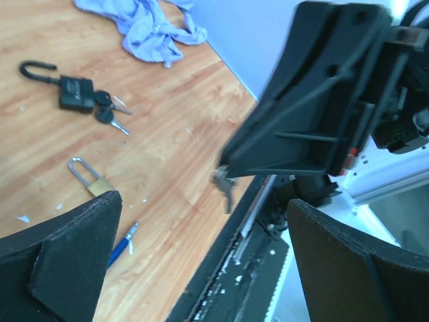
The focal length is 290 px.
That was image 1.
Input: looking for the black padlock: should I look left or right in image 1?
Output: left
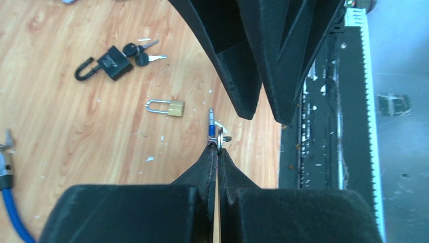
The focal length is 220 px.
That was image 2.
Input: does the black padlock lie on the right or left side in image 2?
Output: left
